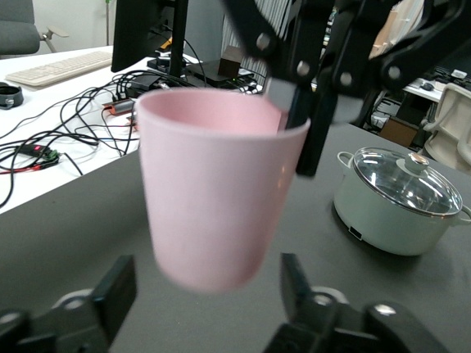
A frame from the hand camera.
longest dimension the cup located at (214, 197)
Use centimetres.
11.0 centimetres
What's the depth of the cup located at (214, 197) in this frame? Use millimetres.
135 millimetres
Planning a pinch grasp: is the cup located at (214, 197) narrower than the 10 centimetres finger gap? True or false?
True
